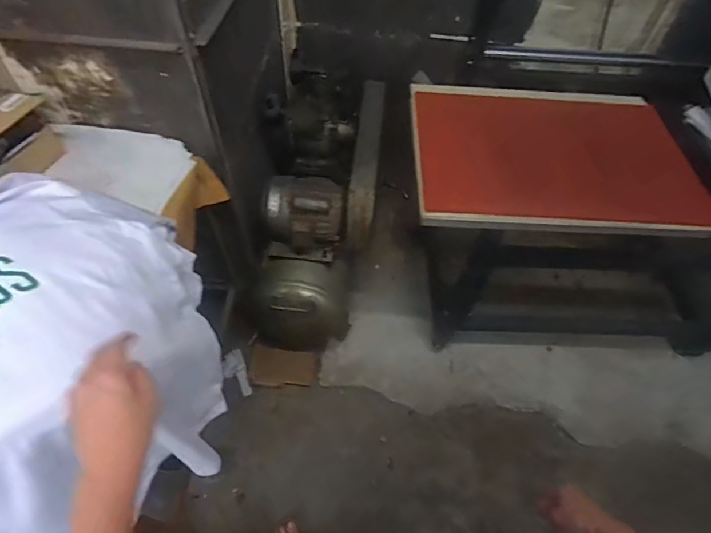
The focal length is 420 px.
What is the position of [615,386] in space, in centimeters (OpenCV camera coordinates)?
(88.9, 41.1, 143.9)

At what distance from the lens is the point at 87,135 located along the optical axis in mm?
929

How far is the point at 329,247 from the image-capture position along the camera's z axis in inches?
47.73

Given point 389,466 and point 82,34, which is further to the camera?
point 389,466

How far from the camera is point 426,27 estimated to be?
54.16 inches

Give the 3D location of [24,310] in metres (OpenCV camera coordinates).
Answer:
(-0.414, 0.055, 0.526)

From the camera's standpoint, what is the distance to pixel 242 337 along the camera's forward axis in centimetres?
147.4

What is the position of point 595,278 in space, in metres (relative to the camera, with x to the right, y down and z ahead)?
(0.907, 0.047, 1.591)

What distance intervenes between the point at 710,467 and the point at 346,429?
1147 millimetres

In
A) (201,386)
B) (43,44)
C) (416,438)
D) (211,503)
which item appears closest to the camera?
(201,386)

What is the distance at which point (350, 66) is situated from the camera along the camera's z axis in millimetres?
1418

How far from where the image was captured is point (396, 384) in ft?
4.620

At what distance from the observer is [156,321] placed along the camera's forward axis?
0.629 m

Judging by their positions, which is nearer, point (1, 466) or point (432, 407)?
point (1, 466)

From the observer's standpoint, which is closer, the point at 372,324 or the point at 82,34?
the point at 82,34

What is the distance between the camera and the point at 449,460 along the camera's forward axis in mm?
1296

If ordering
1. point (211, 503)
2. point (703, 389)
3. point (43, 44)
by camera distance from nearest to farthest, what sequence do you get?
point (43, 44)
point (211, 503)
point (703, 389)

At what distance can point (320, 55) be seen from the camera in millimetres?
1439

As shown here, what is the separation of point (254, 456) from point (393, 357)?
53.9cm

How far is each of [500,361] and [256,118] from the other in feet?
3.625

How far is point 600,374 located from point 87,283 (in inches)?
60.86

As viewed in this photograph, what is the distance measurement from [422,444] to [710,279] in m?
0.958

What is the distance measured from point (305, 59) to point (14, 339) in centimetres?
128.7
